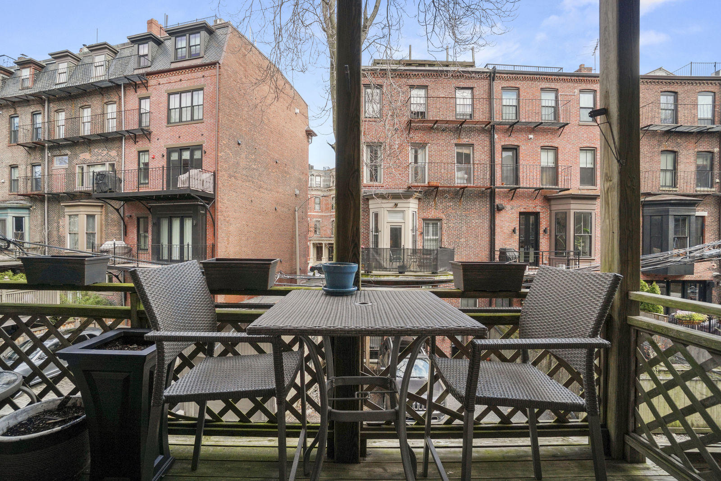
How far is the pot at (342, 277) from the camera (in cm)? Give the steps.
Edges: (322, 267), (357, 267)
Physical size ≈ 18.8 cm
Size in the image = 357 − 322 = 35 px
Focal length ≈ 300 px
Depth = focal length × physical size / size in the image = 300 × 18.8 / 35 = 161.1 cm
